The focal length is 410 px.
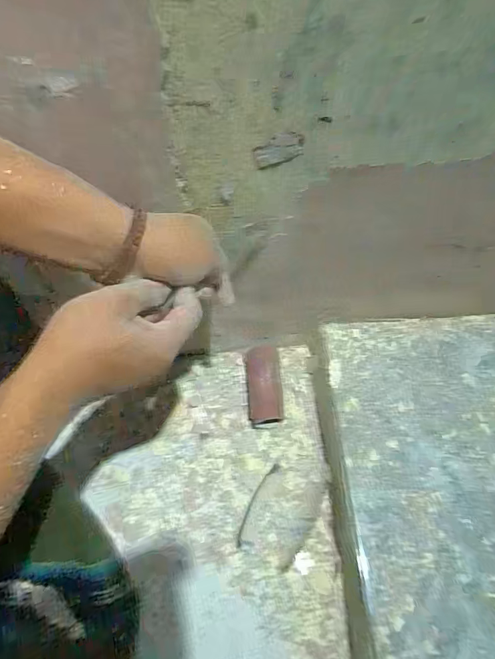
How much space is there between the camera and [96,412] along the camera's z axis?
0.536 metres

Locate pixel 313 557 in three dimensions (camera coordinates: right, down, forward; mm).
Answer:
(72, 250, 450)

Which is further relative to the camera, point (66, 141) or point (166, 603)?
point (166, 603)

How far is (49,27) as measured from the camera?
22.8 centimetres

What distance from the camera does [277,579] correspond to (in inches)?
17.53

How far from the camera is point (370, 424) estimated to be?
0.474 metres

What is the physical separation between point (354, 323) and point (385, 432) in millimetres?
145

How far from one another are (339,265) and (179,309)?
0.203 m

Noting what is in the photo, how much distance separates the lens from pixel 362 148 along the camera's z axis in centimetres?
31.7

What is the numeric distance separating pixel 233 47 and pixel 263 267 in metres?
0.211

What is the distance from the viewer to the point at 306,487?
48.6 centimetres

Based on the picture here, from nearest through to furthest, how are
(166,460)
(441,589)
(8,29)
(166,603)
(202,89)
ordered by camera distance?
(8,29)
(202,89)
(441,589)
(166,603)
(166,460)

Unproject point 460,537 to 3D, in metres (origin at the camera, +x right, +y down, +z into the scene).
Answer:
(0.217, 0.211, 0.417)

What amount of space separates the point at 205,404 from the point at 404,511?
0.262 metres

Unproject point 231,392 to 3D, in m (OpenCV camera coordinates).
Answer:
(-0.022, 0.084, 0.546)

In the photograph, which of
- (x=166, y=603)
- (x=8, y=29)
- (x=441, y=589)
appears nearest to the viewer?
(x=8, y=29)

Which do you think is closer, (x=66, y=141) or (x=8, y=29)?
(x=8, y=29)

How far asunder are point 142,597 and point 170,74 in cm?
48.4

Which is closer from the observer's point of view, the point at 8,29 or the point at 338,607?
the point at 8,29

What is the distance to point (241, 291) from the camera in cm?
46.3

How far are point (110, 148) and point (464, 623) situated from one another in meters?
0.510

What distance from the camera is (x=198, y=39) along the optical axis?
0.243 metres

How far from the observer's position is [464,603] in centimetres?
38.7
